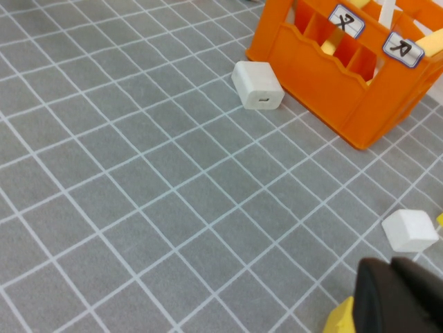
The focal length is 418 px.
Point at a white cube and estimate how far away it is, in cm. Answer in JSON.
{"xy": [411, 230], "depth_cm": 39.6}
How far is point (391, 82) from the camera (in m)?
0.44
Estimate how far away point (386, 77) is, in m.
0.44
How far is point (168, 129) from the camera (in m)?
0.43
